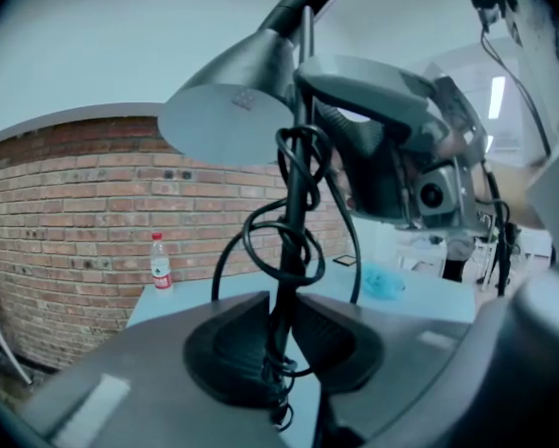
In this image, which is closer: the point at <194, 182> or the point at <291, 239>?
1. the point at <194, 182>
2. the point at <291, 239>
2
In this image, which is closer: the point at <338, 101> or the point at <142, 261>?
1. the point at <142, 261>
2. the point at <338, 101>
2
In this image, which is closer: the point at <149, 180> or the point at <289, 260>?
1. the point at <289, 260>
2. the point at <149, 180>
1
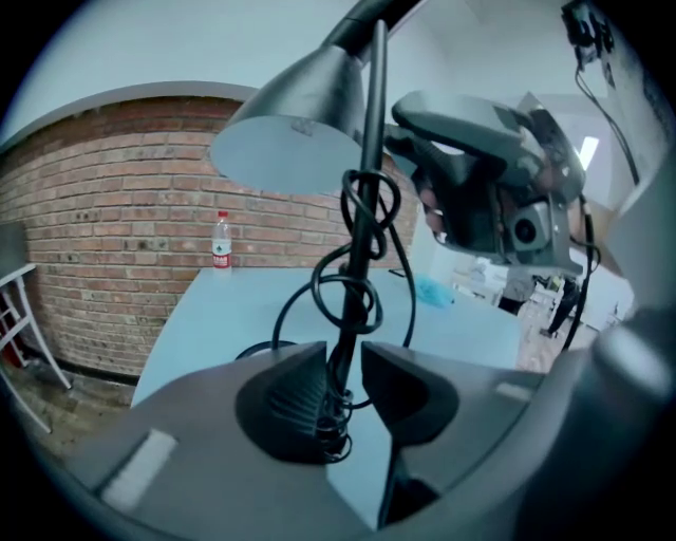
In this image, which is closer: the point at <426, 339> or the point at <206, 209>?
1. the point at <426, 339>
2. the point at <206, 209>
1
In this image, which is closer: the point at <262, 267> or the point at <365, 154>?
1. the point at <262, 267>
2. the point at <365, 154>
2
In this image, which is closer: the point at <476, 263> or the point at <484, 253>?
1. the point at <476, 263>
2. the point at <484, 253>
2
